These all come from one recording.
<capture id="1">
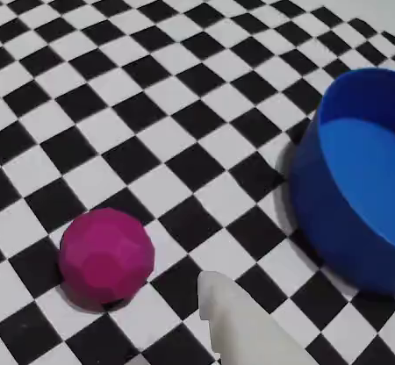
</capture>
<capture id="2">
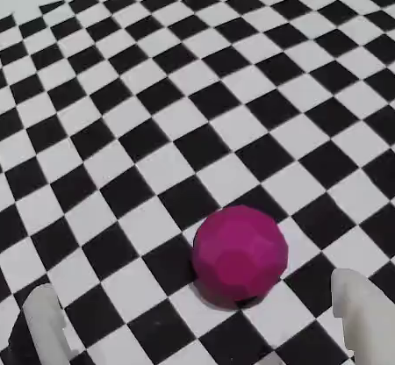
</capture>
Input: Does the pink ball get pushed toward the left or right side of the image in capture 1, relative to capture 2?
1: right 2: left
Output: 2
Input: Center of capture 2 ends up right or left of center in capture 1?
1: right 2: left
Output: 2
